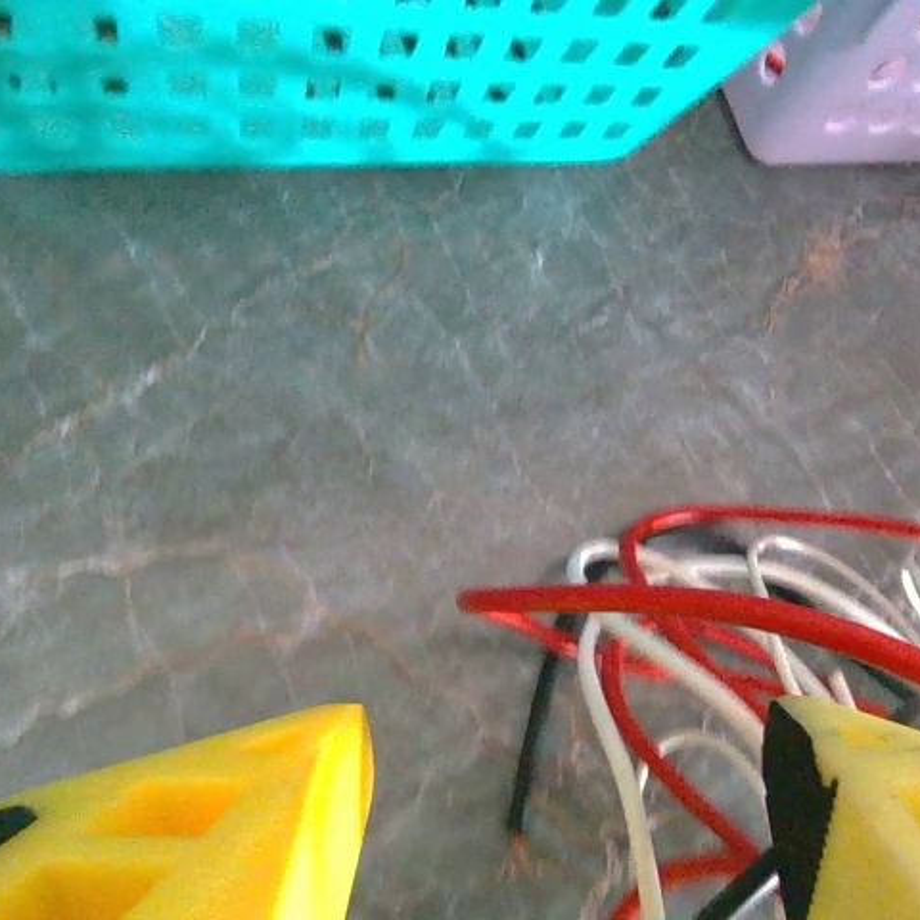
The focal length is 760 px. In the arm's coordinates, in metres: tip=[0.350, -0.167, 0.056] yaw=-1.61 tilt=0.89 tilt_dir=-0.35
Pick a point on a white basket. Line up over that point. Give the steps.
White basket: at (874, 81)
Where the gripper would land: (475, 748)
Offset right in the image: about 0.079 m
Offset up in the image: about 0.144 m
Image right, in the arm's axes = (cos(yaw), sin(yaw)) = (cos(-1.61), sin(-1.61)) = (-0.039, -0.999)
Image up, in the arm's axes = (-sin(yaw), cos(yaw)) = (0.999, -0.039)
Move = offset right * image right + offset up * image up = 0.079 * (-0.039, -0.999) + 0.144 * (0.999, -0.039) = (0.141, -0.085) m
New position = tip + move = (0.350, -0.167) + (0.141, -0.085) = (0.491, -0.252) m
Length of the move = sqrt(0.141^2 + (-0.085)^2) = 0.165 m
Already lined up (within 0.02 m)? 0.165 >= 0.02, so no
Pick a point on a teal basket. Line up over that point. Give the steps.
Teal basket: at (60, 85)
Where the gripper would land: (475, 748)
Offset right in the image: about -0.077 m
Offset up in the image: about 0.092 m
Image right, in the arm's axes = (cos(yaw), sin(yaw)) = (cos(-1.61), sin(-1.61)) = (-0.039, -0.999)
Image up, in the arm's axes = (-sin(yaw), cos(yaw)) = (0.999, -0.039)
Move = offset right * image right + offset up * image up = -0.077 * (-0.039, -0.999) + 0.092 * (0.999, -0.039) = (0.095, 0.073) m
New position = tip + move = (0.350, -0.167) + (0.095, 0.073) = (0.445, -0.094) m
Length of the move = sqrt(0.095^2 + 0.073^2) = 0.120 m
Already lined up (within 0.02 m)? 0.120 >= 0.02, so no
